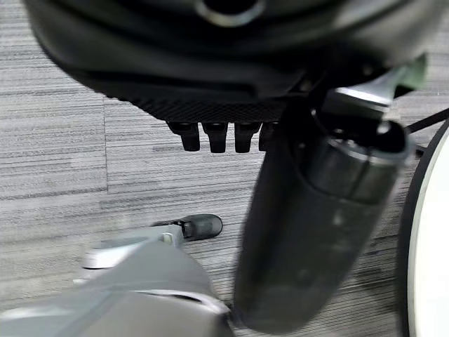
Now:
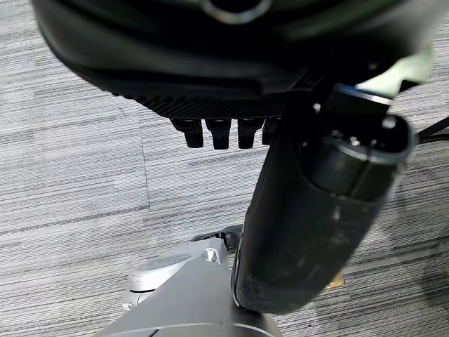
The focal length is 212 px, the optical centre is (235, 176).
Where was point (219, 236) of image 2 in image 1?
[178, 223]
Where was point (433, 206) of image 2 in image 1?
hidden
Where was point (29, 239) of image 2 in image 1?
out of view
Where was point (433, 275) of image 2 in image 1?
[367, 270]
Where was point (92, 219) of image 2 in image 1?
[44, 197]
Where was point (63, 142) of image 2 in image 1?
[16, 112]
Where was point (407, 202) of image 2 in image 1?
hidden
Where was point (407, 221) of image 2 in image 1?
hidden
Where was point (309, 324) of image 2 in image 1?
hidden
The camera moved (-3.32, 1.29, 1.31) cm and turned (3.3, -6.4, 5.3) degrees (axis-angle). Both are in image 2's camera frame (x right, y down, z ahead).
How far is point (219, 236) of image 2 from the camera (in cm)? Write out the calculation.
In image 1: (178, 223)
Lens distortion: small
With the camera's turn undone = (178, 223) rotated by (-3.3, 6.4, -5.3) degrees = (207, 239)
Disparity in x = 207 - 219 = -12 px
Pixels from centre = 207 - 235 = -28 px
Depth = (focal length * move right - pixels from centre * move ahead) / disparity = (212 * (-3.32) - (-28) * 1.31) / (-12) = (-703.84 - (-36.68)) / (-12) = -667.16 / (-12) = 55.6 cm
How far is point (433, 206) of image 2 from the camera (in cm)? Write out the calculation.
In image 1: hidden, so can't triangulate
Depth by eye: about 59.6 cm
